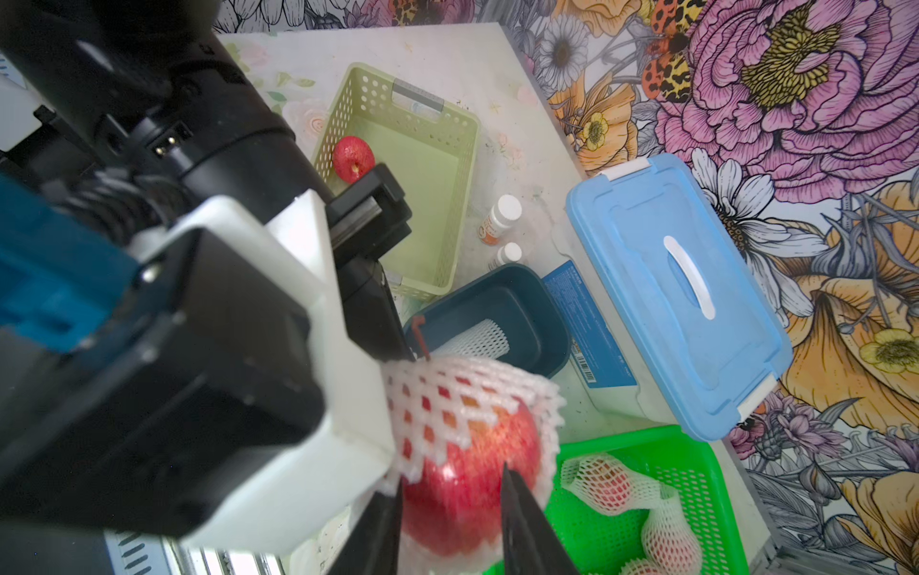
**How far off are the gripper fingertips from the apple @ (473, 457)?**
0.4 inches.

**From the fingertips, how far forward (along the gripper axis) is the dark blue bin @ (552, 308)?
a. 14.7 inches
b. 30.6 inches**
a

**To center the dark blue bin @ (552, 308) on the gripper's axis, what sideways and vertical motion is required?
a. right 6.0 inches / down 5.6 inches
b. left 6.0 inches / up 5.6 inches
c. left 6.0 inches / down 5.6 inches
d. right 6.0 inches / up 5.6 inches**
a

